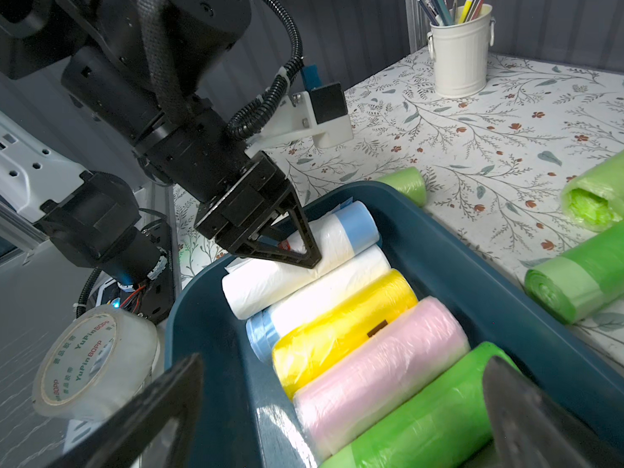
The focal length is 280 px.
**If objects are stored in an array ordered by image column, with index 0 at the left, which gets the last index: the yellow roll located at column 322, row 341 or the tape roll located at column 68, row 397?**
The yellow roll.

**Which way should the camera pan to push the tape roll located at column 68, row 397 further from the centre of the view, right or left?**
Right.

